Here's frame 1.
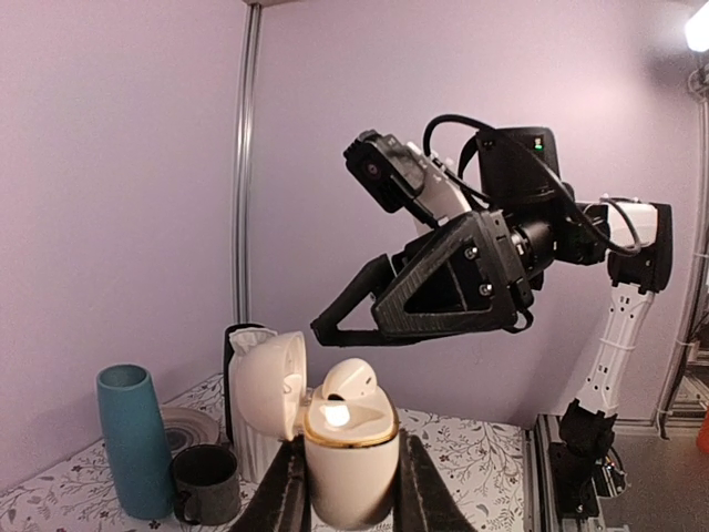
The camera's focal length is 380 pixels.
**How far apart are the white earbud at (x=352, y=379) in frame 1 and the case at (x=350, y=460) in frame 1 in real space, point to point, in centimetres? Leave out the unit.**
2.9

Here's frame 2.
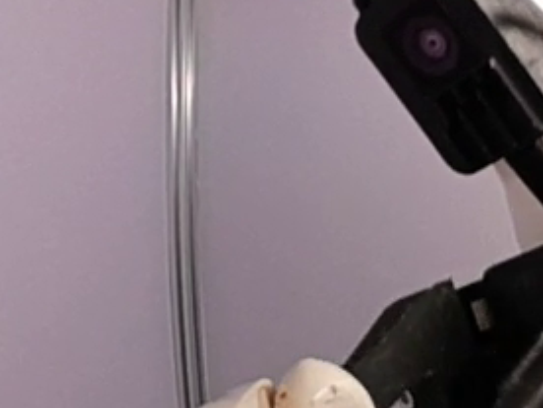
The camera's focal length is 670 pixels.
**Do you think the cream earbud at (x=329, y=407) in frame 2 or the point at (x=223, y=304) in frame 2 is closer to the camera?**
cream earbud at (x=329, y=407) in frame 2

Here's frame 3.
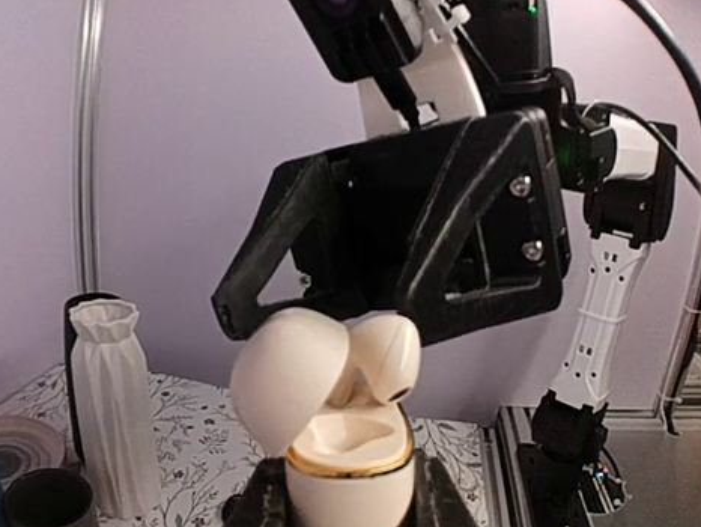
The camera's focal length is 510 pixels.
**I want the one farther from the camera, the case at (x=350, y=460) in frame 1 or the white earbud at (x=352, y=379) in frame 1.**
white earbud

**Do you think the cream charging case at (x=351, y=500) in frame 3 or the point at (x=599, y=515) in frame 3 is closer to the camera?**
cream charging case at (x=351, y=500) in frame 3

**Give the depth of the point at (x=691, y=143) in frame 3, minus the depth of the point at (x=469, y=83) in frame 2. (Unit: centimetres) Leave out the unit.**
49.2

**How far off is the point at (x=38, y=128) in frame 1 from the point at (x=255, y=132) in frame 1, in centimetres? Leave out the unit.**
52.9

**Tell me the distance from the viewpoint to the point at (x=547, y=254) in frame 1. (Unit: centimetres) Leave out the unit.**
27.1

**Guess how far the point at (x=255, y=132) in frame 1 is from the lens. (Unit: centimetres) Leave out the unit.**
86.4

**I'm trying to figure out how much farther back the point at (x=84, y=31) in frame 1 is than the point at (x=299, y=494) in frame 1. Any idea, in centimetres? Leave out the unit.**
36.0

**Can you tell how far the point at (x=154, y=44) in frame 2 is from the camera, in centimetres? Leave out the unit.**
90.6

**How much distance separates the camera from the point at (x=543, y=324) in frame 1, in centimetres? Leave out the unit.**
68.3

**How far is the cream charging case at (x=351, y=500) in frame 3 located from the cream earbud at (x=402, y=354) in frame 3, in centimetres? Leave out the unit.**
2.5

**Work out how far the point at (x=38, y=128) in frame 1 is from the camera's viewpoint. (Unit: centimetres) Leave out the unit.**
40.2

